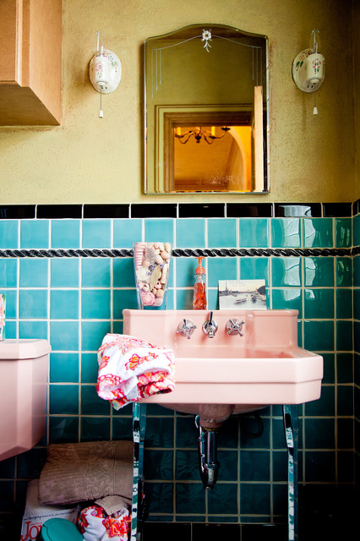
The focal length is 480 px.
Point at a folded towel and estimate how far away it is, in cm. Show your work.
Position in the image: (86, 472)
Edges: (39, 482), (132, 462)
Size in the image = √((132 − 39)² + (482 − 462)²) = 95 px
Actual size ≈ 31.7 cm
Depth = focal length × actual size / size in the image = 480 × 31.7 / 95 = 160.2 cm
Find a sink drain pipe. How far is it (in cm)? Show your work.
Position in the image: (207, 454)
Edges: (199, 415), (210, 488)
Size in the image = √((210 − 199)² + (488 − 415)²) = 74 px
Actual size ≈ 23.5 cm
Depth = focal length × actual size / size in the image = 480 × 23.5 / 74 = 152.4 cm
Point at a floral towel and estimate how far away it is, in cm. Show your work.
Position in the image: (133, 369)
Edges: (99, 369), (173, 369)
Size in the image = 173 − 99 = 74 px
Actual size ≈ 19.5 cm
Depth = focal length × actual size / size in the image = 480 × 19.5 / 74 = 126.5 cm
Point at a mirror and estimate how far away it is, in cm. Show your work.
Position in the image: (207, 111)
Edges: (205, 24), (207, 192)
Size in the image = √((207 − 205)² + (192 − 24)²) = 168 px
Actual size ≈ 62.2 cm
Depth = focal length × actual size / size in the image = 480 × 62.2 / 168 = 177.7 cm
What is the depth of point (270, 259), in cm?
178.4
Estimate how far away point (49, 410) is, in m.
1.79
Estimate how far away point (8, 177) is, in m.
1.83
